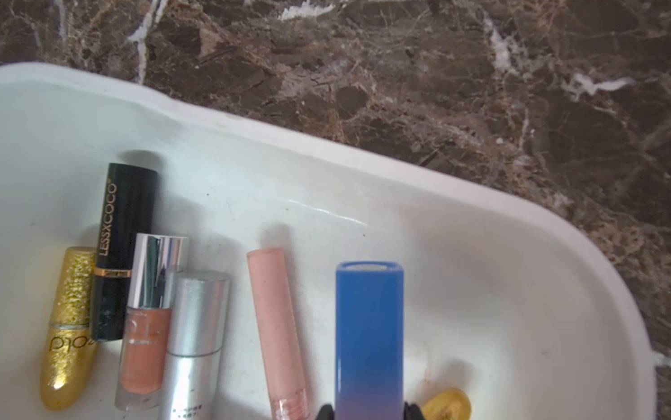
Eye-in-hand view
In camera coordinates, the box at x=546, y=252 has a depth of 8.3 cm.
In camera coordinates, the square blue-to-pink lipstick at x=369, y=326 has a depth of 8.1 cm.
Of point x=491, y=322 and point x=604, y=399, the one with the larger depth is point x=491, y=322.
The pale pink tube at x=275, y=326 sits 14.2 cm from the camera.
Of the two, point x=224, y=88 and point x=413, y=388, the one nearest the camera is point x=413, y=388.
